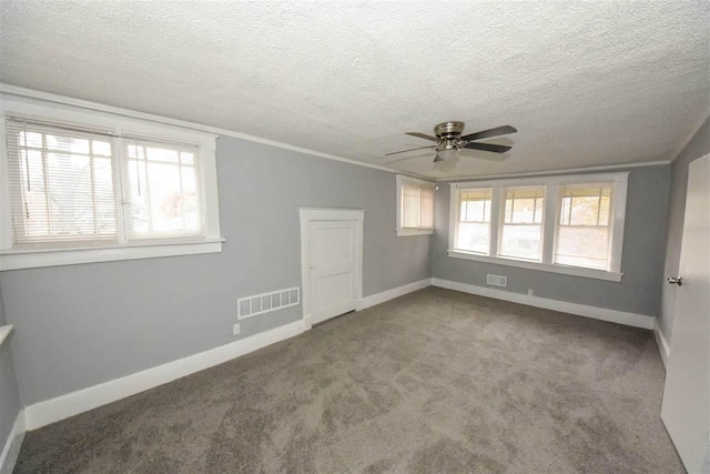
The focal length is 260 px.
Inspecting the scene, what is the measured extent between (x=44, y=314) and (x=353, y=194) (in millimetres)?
3421

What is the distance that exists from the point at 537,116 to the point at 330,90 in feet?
5.57

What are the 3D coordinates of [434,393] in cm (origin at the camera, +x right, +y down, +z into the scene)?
(73, 144, 243)

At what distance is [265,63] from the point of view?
4.87 feet

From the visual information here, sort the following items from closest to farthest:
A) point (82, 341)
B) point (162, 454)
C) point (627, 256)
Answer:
point (162, 454), point (82, 341), point (627, 256)

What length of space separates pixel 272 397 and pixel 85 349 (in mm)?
1567

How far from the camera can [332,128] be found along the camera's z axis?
2580mm

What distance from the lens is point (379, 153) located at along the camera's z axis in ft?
11.8

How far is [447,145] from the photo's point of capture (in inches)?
91.3

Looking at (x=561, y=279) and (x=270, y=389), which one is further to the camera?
(x=561, y=279)

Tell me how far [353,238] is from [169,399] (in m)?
2.90

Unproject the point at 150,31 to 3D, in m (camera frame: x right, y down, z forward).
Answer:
(-0.96, -0.97, 1.24)

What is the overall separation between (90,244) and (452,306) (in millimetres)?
4779

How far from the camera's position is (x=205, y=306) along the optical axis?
2.76 metres

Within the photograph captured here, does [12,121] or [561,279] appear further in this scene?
[561,279]

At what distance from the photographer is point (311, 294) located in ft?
12.4

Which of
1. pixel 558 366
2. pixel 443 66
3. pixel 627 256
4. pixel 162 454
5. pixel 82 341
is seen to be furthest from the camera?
pixel 627 256

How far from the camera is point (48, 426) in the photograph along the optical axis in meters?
2.02

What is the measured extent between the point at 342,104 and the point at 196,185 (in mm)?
1695

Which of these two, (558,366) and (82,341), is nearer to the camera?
(82,341)

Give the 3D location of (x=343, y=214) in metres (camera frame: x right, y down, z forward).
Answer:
(-0.18, -0.34, 4.03)

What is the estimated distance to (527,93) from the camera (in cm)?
179

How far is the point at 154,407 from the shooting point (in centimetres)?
222
